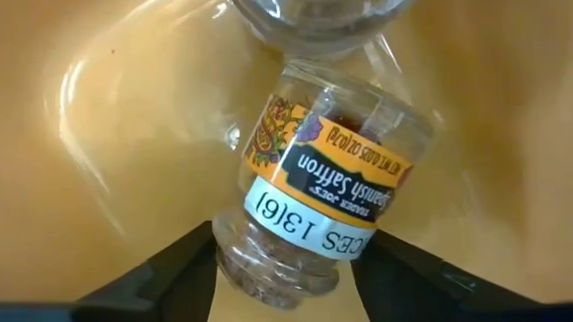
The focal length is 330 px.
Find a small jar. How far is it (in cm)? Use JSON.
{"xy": [339, 138], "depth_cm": 7.3}
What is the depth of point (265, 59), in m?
0.115
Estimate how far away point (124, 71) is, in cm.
12.7
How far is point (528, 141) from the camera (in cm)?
10.3
